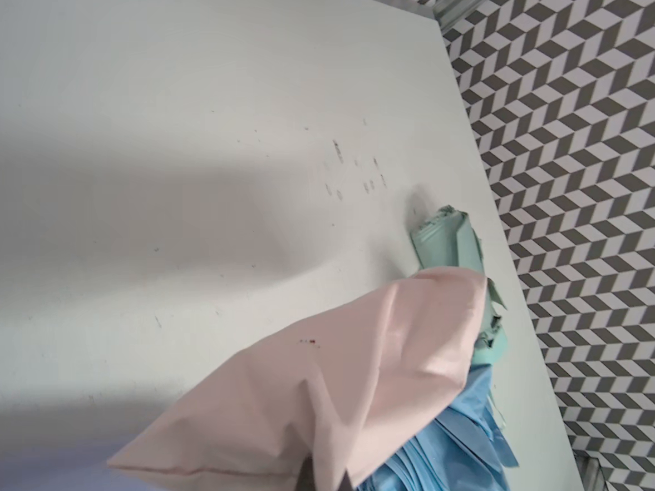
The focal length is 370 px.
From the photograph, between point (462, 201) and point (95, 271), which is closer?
point (95, 271)

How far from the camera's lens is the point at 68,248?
18.1 cm

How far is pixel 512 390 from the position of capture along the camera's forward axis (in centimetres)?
48.0

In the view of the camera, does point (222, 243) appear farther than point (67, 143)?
Yes

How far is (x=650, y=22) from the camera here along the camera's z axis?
0.49 meters

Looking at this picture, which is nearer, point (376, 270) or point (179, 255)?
point (179, 255)

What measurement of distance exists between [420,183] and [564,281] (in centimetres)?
33.9

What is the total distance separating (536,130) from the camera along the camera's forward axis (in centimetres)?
59.3

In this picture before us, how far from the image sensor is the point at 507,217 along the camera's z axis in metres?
0.65

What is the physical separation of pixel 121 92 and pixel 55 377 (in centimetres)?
15.6

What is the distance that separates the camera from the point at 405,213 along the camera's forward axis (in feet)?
1.32

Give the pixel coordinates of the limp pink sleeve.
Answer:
(344,380)

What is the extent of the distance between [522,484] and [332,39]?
51.6 centimetres

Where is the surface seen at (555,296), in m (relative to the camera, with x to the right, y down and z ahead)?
(0.364, 0.077, 0.628)

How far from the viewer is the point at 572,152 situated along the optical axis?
1.872 ft

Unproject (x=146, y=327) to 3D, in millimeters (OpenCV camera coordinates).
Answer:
(-100, 43, 198)

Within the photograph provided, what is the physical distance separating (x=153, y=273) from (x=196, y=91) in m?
0.13

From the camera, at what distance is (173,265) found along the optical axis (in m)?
0.22
